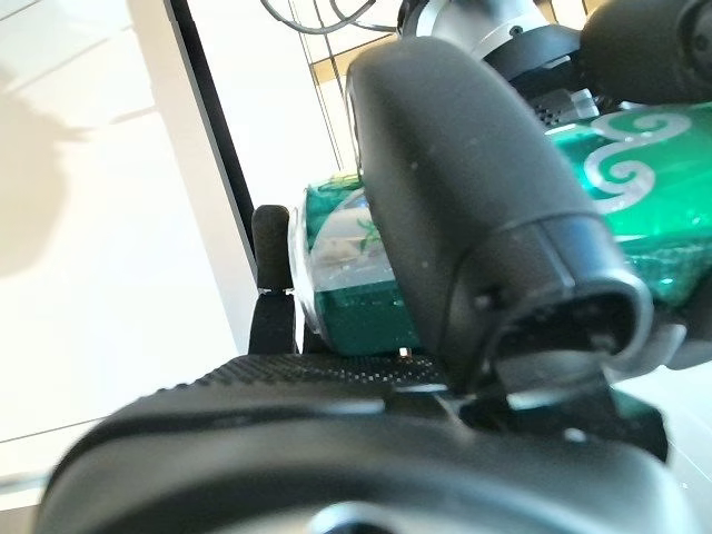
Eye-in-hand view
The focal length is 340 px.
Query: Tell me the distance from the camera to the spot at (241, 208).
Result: about 36.8 centimeters
